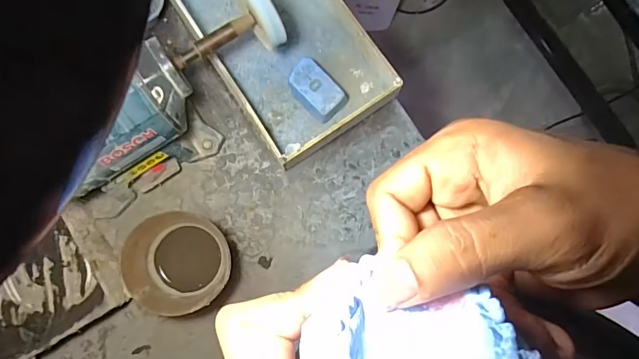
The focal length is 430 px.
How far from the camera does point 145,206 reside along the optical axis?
1.934 feet

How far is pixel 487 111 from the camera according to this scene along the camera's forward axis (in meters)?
1.361

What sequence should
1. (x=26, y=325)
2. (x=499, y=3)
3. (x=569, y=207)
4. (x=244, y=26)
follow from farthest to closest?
(x=499, y=3)
(x=26, y=325)
(x=244, y=26)
(x=569, y=207)

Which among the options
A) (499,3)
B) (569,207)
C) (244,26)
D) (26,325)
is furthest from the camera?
(499,3)

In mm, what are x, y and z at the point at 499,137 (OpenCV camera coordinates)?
(71, -17, 168)

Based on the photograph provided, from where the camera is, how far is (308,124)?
1.952 feet

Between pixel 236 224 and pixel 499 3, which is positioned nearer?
pixel 236 224

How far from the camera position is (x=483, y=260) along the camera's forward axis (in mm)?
134

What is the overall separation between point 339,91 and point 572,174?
17.12 inches

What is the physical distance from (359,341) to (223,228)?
0.464 metres

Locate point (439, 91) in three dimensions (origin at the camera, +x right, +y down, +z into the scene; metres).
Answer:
(0.387, -0.283, 1.373)

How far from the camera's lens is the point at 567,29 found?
136.0 cm

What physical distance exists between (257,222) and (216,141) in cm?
12.5

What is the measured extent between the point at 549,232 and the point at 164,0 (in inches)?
22.46

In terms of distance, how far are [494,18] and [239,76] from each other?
3.287ft

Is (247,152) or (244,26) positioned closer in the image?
(244,26)

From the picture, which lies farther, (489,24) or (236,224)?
(489,24)

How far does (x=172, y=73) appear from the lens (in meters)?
0.453

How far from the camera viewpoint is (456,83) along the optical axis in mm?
1355

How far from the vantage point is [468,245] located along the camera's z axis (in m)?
0.134

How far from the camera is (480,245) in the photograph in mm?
134

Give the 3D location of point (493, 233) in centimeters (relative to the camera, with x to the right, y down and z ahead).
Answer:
(5.5, 1.7, 13.5)

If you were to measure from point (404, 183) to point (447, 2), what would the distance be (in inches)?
51.18
